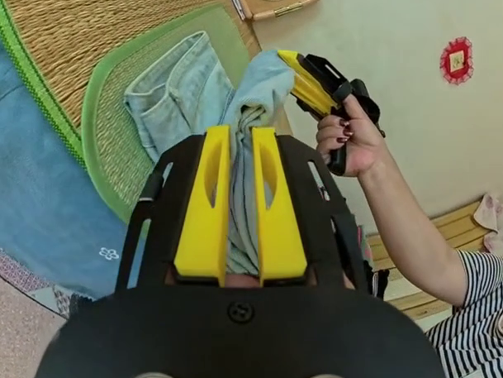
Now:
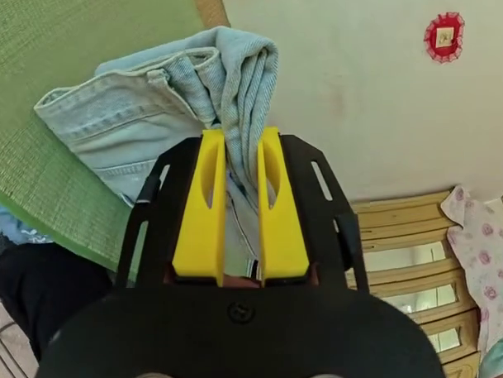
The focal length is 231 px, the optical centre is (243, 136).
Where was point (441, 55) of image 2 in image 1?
[456, 78]
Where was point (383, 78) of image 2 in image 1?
[410, 107]
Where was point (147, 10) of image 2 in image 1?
[232, 73]
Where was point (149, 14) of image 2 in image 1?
[234, 77]
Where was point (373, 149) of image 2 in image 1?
[407, 172]
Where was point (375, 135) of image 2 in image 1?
[407, 159]
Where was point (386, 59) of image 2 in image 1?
[410, 91]
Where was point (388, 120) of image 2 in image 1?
[418, 144]
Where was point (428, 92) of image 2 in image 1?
[449, 112]
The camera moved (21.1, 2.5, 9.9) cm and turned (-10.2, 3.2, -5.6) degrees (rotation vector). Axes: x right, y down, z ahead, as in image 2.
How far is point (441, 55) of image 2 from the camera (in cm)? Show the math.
Same point in image 1: (456, 78)
Lens distortion: too large to triangulate
Depth by eye ≈ 94.4 cm
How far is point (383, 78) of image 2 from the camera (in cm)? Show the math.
Same point in image 1: (410, 107)
Lens distortion: too large to triangulate
Depth by eye ≈ 111.7 cm
